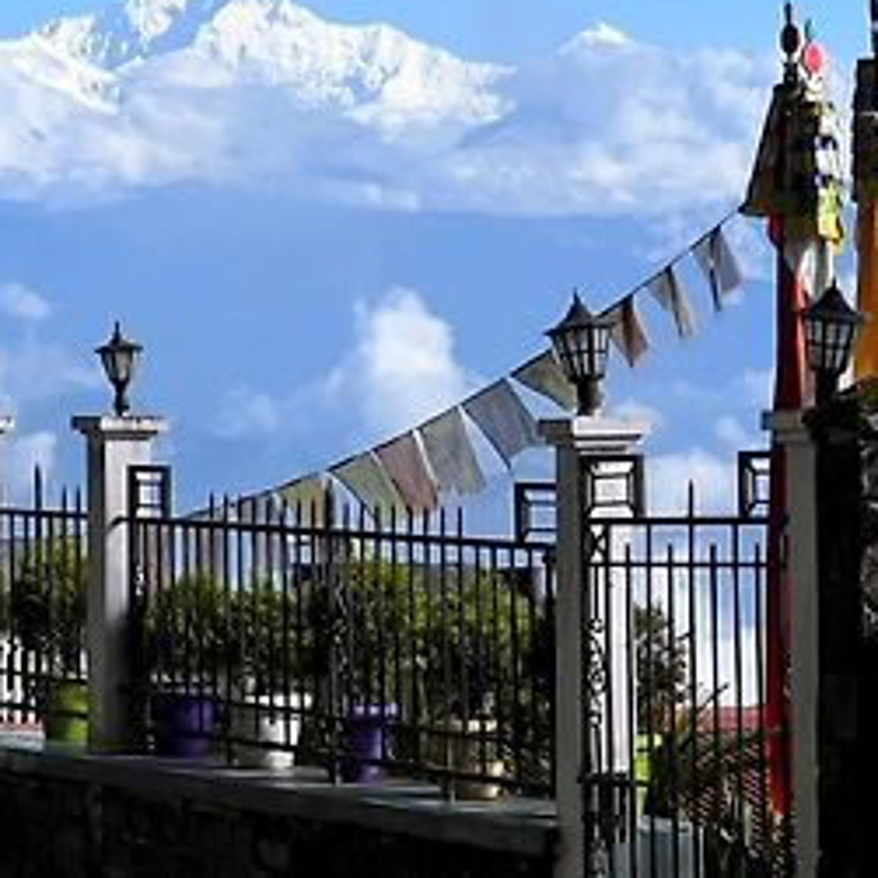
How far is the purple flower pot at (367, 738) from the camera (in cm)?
1453.9
